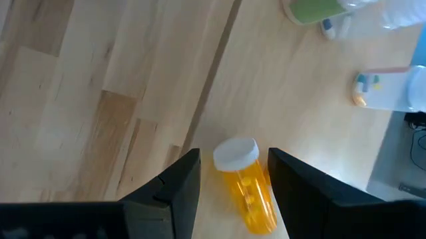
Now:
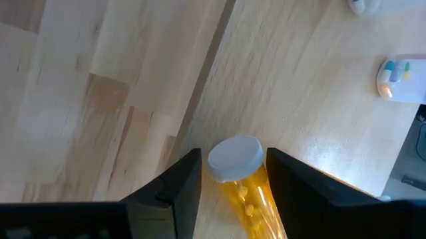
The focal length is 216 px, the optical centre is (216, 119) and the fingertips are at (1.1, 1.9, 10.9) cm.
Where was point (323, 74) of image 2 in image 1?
[306, 87]
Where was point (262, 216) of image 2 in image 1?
[260, 205]
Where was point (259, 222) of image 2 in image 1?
[256, 211]
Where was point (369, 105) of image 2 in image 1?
[347, 112]
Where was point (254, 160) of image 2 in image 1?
[251, 155]
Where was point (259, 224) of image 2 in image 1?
[256, 212]
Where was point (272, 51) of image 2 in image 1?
[262, 69]
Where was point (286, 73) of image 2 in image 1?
[275, 86]
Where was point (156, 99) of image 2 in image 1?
[160, 112]
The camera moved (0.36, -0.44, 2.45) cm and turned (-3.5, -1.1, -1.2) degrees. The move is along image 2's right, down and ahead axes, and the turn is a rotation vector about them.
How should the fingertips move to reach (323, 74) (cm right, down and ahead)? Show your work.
Match in image 1: (306, 87)
Lens distortion: small, but there's too little parallax to triangulate reliably
Depth ≈ 13.2 cm
Right of the camera = (x - centre x) × depth / focal length = (323 - 216) × 13.2 / 216 = 6.5 cm
Down from the camera = (y - centre y) × depth / focal length = (74 - 119) × 13.2 / 216 = -2.8 cm
Offset = (right, down, depth) - fingertips = (6.5, -2.8, 13.2) - (1.1, 1.9, 10.9) = (5.4, -4.7, 2.3) cm
Would closing now pinch that exact spot? no
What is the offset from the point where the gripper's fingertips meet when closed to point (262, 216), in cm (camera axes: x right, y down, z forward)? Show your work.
Match in image 1: (260, 205)
Lens distortion: small
With the camera's turn undone = (260, 205) rotated by (3.5, 1.1, 1.2) degrees = (262, 191)
Parallax in y = 191 - 216 = -25 px
Pixels from centre = 191 - 119 = 72 px
Depth = (focal length × move down - pixels from centre × move ahead) / parallax = (216 × (-0.44) - 72 × 2.45) / (-25) = (-95.04 - 176.4) / (-25) = -271.44 / (-25) = 10.9 cm
Right of the camera = (x - centre x) × depth / focal length = (262 - 216) × 10.9 / 216 = 2.3 cm
Down from the camera = (y - centre y) × depth / focal length = (216 - 119) × 10.9 / 216 = 4.9 cm
Offset = (right, down, depth) - fingertips = (2.3, 4.9, 10.9) - (1.1, 1.9, 10.9) = (1.2, 3.0, 0.0) cm
Would closing now pinch that exact spot? no
